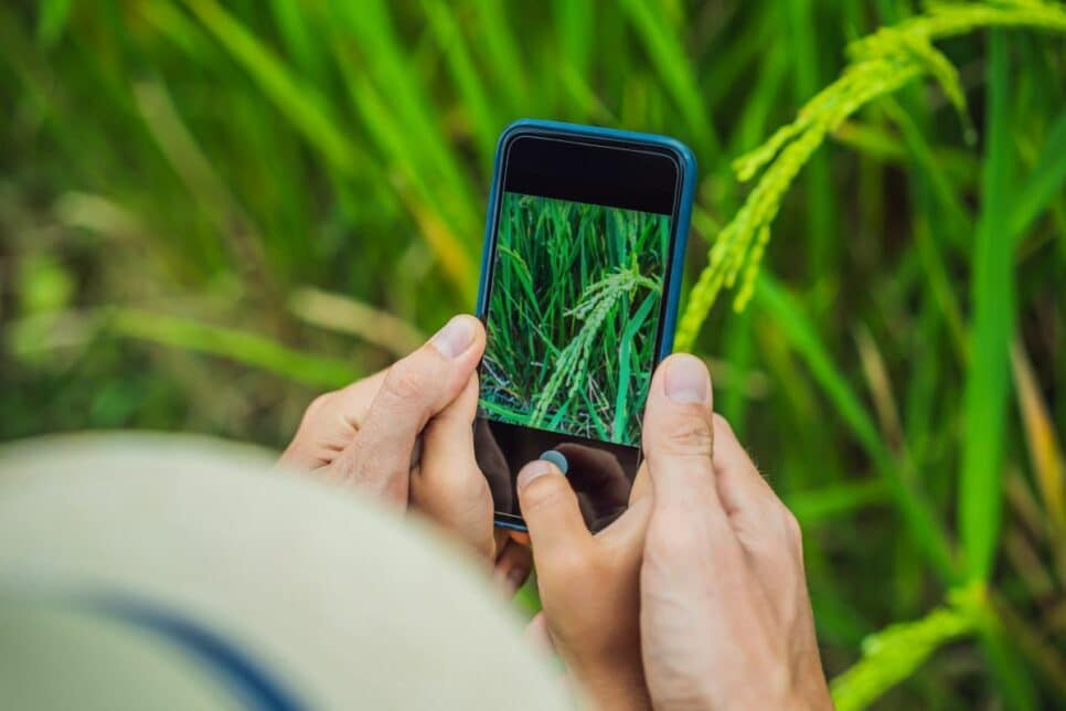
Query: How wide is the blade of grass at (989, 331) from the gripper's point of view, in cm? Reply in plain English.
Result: In reality, the blade of grass at (989, 331) is 1.4 centimeters wide.
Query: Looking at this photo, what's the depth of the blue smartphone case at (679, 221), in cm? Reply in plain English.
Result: The camera is separated from the blue smartphone case at (679, 221) by 56.1 centimeters.
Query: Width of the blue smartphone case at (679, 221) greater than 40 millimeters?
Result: Yes.
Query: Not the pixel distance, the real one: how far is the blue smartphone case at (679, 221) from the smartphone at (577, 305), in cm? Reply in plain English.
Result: A string stretched from the blue smartphone case at (679, 221) to the smartphone at (577, 305) would measure 4.5 centimeters.
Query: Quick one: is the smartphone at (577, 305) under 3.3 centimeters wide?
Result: No.
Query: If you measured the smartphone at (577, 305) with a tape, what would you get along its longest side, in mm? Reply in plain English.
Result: The longest measurement of the smartphone at (577, 305) is around 139 millimeters.
